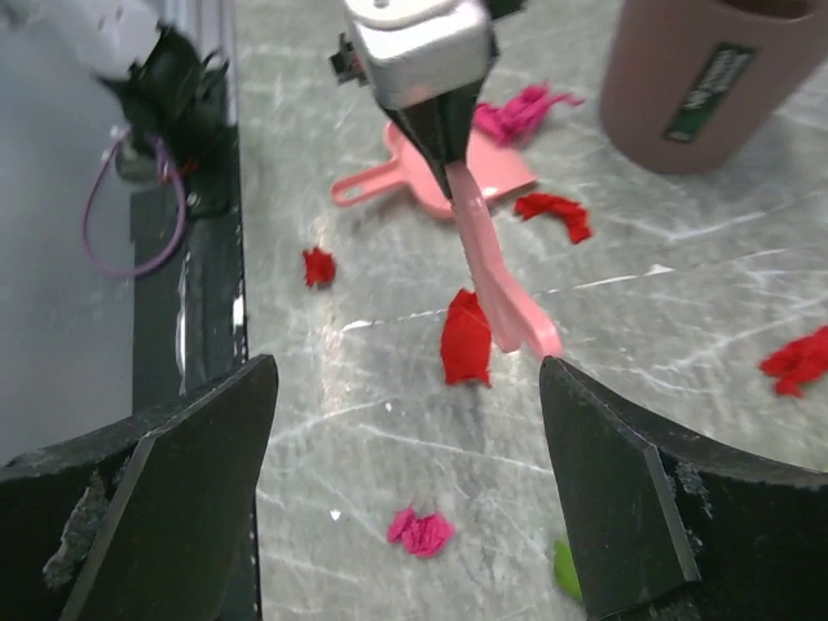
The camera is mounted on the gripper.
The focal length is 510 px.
how far till the fingertips are even with the red paper located at (467,333)
A rough figure will do. Reply in plain English.
22 centimeters.
left or right of the jaws: the dark green label
Reply in plain English.
For the dark green label, it's right.
Report the distance the dark green label lies ahead of the fingertips along the gripper's heading. A rough figure will do. Reply in plain English.
30 centimeters along the approach axis.
Based on this wrist cam shot, is the red paper located at (467,333) left of where the TCP is now?
no
